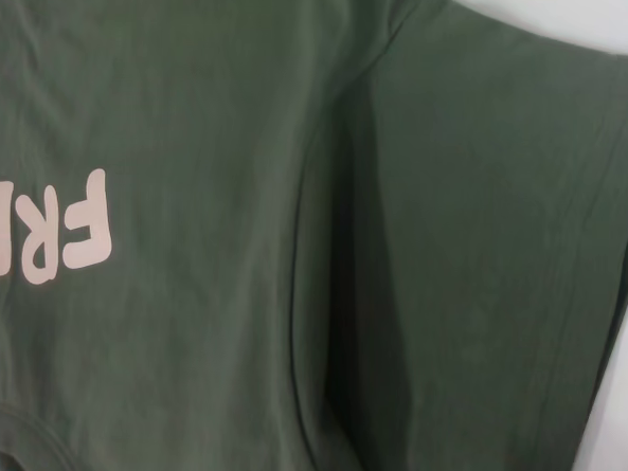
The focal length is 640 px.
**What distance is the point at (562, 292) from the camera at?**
It's about 0.205 m away.

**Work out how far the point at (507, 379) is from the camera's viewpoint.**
It's about 0.211 m away.

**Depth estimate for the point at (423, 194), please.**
The point at (423, 194) sits about 0.235 m away.

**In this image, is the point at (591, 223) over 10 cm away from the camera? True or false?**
True

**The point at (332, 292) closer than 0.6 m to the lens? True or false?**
True

